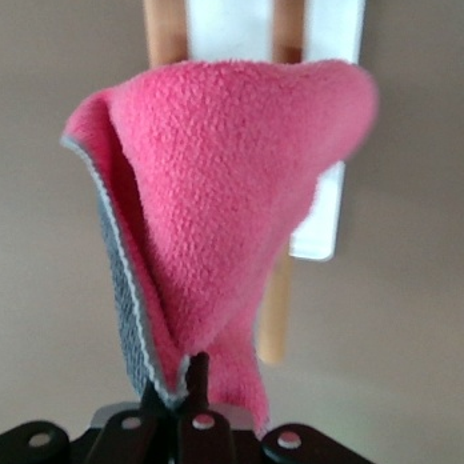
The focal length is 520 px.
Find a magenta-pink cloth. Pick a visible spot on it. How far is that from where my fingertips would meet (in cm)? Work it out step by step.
Where the fingertips would meet: pixel (179, 381), depth ≈ 16.4 cm
Magenta-pink cloth: pixel (206, 154), depth ≈ 13.9 cm
Ahead = object depth − fingertip depth = 13.9 − 16.4 = -2.5 cm
Right of the fingertips ≈ 0.9 cm
Down from the fingertips ≈ -7.1 cm
Total distance = √(ahead² + right² + down²) = √((-2.5)² + 0.9² + (-7.1)²) = 7.6 cm
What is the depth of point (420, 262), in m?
0.371
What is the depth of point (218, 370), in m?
0.156
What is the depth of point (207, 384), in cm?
14.0
